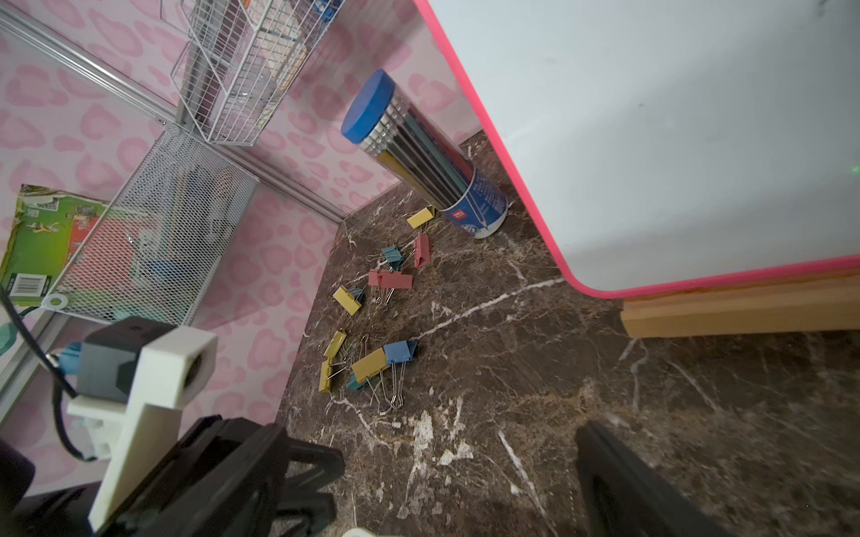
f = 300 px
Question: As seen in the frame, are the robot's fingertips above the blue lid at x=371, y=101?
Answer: No.

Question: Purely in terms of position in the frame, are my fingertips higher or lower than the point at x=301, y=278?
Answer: Lower.

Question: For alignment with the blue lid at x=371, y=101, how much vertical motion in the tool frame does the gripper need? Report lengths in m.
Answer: 0.093 meters up.

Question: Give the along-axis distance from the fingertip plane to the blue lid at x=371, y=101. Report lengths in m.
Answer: About 0.232 meters.

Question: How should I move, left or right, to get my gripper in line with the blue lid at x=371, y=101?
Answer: Left.

